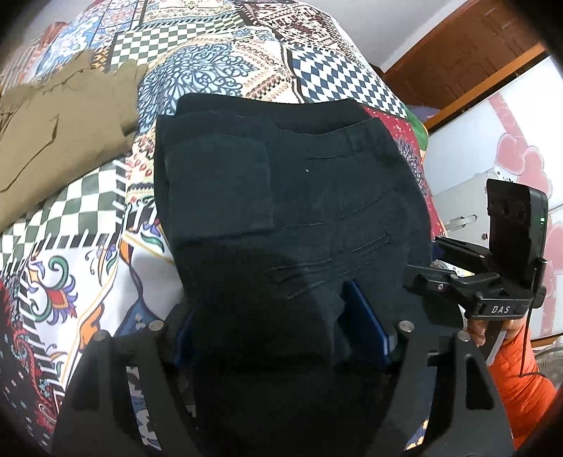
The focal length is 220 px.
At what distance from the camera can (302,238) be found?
121mm

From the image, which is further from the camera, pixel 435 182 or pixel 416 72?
pixel 416 72

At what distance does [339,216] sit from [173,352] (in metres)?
0.12

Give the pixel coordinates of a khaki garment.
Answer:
(60, 127)

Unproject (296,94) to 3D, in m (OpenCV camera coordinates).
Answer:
(0.013, -0.122, 0.173)

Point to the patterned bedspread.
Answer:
(81, 225)

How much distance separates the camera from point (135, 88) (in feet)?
0.42

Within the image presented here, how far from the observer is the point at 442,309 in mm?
128

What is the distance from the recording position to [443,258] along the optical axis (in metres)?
0.17

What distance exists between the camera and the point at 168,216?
0.10 meters

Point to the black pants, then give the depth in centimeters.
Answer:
(292,218), 12.1 centimeters

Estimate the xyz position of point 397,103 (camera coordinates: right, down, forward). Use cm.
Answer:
(20.4, -21.9, 29.7)

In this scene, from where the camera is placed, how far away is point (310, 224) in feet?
0.41

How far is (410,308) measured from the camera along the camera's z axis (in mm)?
130

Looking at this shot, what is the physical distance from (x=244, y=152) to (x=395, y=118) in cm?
29.2

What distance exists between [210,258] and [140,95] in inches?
6.16

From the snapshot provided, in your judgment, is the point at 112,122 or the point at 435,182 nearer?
the point at 112,122

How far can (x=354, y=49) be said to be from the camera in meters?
0.32

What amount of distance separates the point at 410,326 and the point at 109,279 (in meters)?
0.15

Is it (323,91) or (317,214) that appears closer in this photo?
(317,214)
